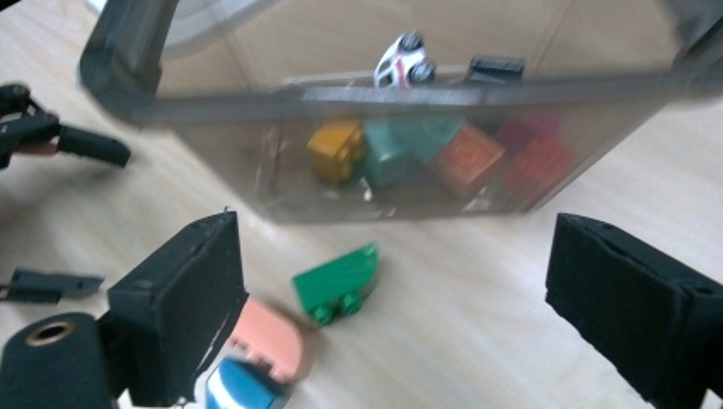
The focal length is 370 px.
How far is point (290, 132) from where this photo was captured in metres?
0.140

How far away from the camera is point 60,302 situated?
0.730 ft

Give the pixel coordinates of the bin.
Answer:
[212,109]

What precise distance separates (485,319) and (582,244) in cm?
13.9

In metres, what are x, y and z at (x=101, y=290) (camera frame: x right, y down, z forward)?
(-0.160, 0.053, 0.226)

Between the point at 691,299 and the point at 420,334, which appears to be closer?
the point at 691,299

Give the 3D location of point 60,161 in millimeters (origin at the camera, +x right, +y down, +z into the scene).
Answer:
(-223, -32, 273)

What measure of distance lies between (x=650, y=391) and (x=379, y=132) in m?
0.107

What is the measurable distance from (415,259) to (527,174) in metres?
0.081

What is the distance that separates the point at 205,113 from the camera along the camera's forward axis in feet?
0.379

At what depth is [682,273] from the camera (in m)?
0.065

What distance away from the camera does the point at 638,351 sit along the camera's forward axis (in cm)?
6.8

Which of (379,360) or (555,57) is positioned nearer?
(379,360)

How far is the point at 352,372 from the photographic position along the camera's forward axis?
198 mm

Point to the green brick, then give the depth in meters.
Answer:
(338,283), 0.189 meters

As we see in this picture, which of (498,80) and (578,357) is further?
(578,357)

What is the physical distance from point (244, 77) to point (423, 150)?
163 millimetres

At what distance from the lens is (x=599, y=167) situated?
248 mm

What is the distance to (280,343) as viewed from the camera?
0.177 metres
